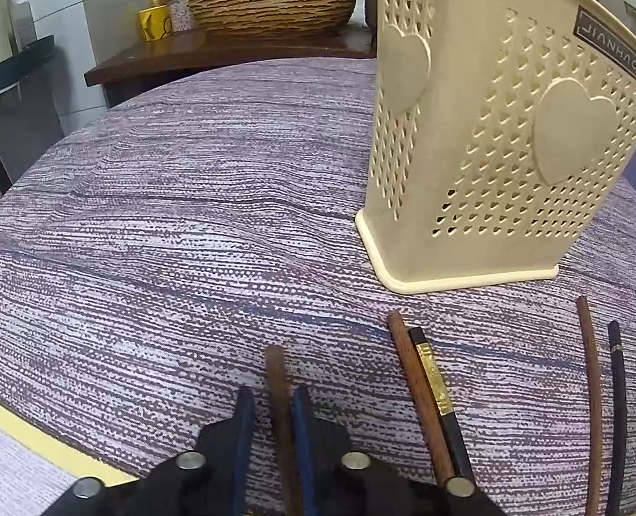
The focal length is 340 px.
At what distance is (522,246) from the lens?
15.7 centimetres

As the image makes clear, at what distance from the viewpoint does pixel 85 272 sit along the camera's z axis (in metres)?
0.156

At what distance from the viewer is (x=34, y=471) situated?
0.272ft

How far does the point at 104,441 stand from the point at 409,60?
0.183 meters

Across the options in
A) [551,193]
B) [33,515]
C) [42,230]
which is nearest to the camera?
[33,515]

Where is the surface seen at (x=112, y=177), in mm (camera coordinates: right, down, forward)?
(-152, -67, 221)

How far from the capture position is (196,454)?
0.234 ft

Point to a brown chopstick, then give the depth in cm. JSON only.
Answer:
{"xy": [276, 365], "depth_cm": 13.0}

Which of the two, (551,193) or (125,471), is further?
(551,193)

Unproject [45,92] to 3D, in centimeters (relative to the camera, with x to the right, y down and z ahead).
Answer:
(-65.3, -46.1, 58.5)

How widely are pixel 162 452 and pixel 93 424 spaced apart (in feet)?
0.113

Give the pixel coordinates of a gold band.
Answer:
(438, 398)

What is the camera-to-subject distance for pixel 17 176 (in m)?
0.546

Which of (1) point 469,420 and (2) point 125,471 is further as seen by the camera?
(1) point 469,420

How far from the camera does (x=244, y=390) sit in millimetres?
108

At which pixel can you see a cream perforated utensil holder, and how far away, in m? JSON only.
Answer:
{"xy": [496, 159], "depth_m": 0.112}

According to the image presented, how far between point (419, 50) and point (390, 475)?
12.5 centimetres

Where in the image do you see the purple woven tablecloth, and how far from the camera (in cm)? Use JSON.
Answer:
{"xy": [162, 215], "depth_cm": 19.0}

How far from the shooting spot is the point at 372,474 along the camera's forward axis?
68mm

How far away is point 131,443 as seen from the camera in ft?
0.332

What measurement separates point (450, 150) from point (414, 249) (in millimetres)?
52
